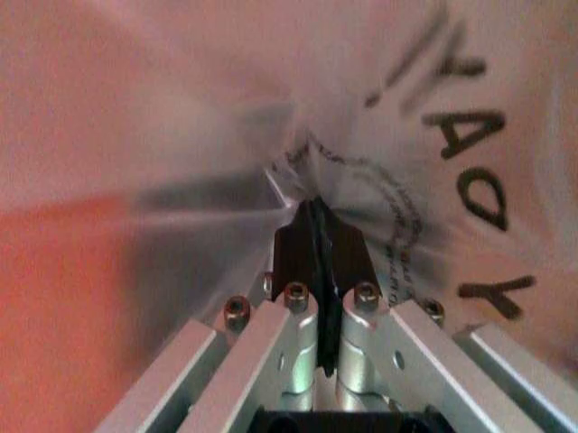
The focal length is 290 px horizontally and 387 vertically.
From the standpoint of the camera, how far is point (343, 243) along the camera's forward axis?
11.2 cm
